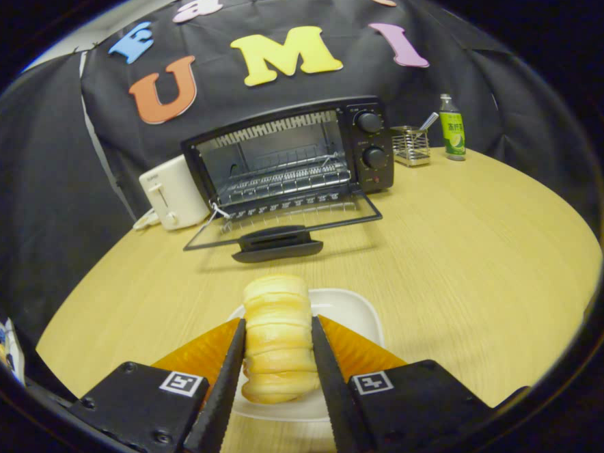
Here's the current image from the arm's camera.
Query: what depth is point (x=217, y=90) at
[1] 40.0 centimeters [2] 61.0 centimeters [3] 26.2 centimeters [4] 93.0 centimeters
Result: 2
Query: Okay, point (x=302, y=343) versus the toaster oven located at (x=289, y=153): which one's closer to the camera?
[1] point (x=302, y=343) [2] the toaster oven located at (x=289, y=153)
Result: 1
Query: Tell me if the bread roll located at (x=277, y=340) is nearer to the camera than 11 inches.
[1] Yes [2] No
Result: 1
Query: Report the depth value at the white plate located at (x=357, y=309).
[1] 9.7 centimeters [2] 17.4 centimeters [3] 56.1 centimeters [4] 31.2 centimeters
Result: 2
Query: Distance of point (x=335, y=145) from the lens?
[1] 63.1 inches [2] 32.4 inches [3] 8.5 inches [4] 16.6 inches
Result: 4
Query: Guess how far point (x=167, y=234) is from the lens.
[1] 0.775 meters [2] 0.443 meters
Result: 2
